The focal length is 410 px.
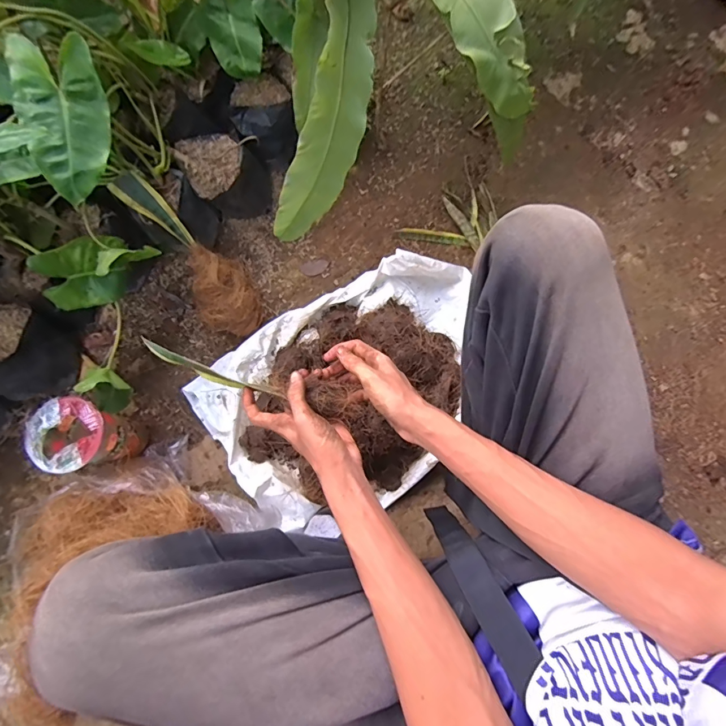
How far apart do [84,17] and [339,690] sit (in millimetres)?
809

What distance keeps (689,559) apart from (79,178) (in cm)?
67.9

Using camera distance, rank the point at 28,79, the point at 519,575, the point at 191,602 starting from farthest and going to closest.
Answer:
the point at 28,79, the point at 519,575, the point at 191,602

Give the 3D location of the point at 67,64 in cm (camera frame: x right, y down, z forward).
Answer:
(-31.6, -31.8, 44.2)

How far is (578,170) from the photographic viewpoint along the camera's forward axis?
777 millimetres

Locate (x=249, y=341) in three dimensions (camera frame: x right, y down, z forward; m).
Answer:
(-0.185, -0.035, 0.674)

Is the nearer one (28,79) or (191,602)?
(191,602)

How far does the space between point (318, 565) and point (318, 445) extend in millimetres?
109

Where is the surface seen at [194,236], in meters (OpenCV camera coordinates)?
(-0.268, -0.202, 0.658)

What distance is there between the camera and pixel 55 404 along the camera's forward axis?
1.693ft

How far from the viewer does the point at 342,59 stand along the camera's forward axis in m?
0.487

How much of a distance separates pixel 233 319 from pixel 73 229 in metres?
0.255

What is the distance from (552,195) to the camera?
76.4 centimetres

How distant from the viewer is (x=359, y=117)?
20.21 inches

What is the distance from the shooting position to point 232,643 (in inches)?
11.64

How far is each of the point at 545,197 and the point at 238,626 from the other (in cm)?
79.9

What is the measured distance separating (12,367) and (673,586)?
793 mm

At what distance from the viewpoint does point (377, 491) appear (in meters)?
0.655

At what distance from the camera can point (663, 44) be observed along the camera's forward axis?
0.818m

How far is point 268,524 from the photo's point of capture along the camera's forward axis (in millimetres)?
599

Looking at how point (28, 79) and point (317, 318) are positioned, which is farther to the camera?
point (317, 318)

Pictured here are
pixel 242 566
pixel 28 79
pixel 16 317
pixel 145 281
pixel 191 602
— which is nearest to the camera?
pixel 191 602

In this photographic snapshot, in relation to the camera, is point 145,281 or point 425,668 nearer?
point 425,668
